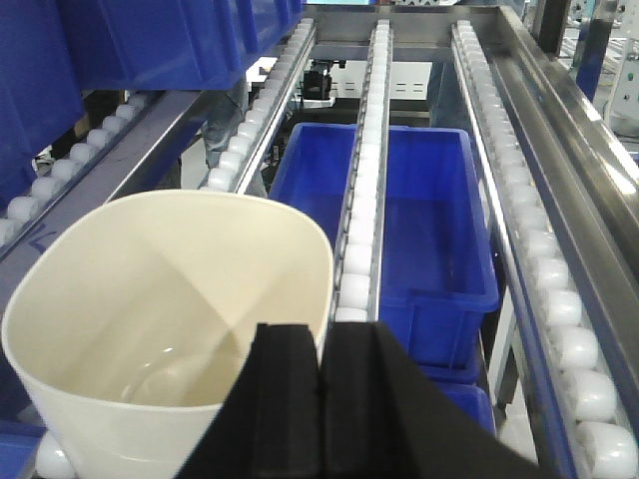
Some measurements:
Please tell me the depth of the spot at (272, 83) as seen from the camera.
approximately 684 mm
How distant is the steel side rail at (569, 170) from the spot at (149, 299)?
approximately 416 mm
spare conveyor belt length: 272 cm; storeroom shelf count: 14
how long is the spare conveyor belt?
the spare conveyor belt is 272 cm long.
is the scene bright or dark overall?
bright and well lit
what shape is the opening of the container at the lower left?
it's rounded, like a wide oval from this angle.
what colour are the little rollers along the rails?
white
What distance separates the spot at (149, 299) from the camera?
approximately 289 mm
